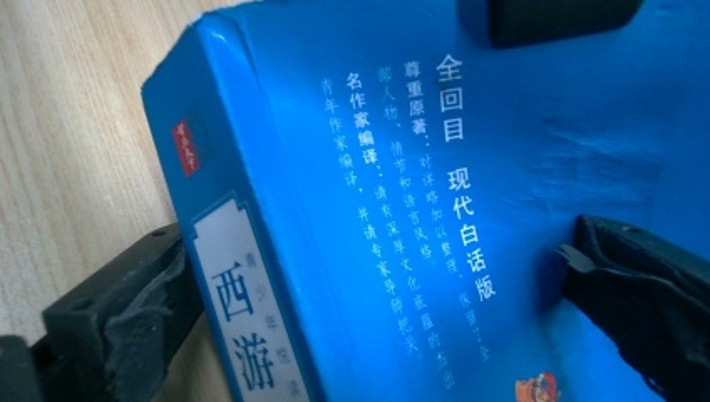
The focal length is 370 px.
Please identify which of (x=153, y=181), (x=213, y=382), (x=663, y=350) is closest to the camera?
(x=663, y=350)

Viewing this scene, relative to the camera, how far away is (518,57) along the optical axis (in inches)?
2.68

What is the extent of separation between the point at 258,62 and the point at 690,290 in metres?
0.083

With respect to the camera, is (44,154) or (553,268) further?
(44,154)

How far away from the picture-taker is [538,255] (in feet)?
0.263

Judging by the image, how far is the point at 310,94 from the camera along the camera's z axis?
6.6 centimetres

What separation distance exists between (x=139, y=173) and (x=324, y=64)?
0.088 m

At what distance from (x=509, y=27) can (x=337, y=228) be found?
0.046 metres

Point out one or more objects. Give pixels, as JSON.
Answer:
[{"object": "blue cover", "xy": [468, 126]}]

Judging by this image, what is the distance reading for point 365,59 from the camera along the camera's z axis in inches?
2.61

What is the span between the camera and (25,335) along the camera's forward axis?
84mm

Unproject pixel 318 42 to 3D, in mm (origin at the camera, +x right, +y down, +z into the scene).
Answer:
(-6, -28, 64)

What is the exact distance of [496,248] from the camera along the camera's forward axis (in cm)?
8.3

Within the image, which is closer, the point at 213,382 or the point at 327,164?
the point at 327,164

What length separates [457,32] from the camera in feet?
0.219

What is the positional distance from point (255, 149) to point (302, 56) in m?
0.019

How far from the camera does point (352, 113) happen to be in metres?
0.068

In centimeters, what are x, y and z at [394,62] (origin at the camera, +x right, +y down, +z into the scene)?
(0.7, -2.6, 6.7)
